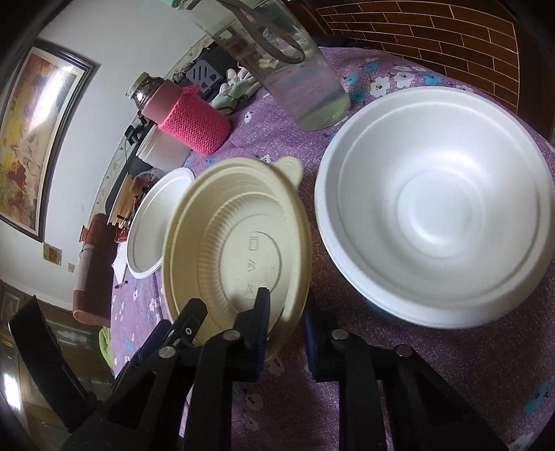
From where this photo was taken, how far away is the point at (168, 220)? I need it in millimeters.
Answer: 291 millimeters.
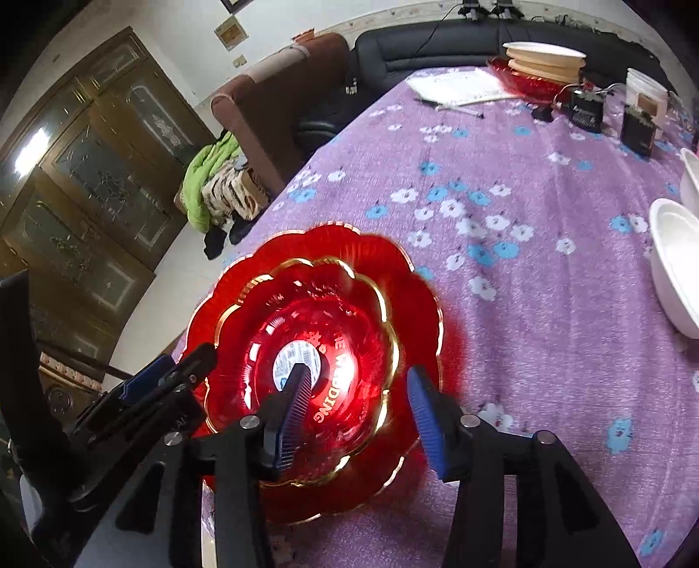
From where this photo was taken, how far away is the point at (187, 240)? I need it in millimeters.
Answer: 2209 millimeters.
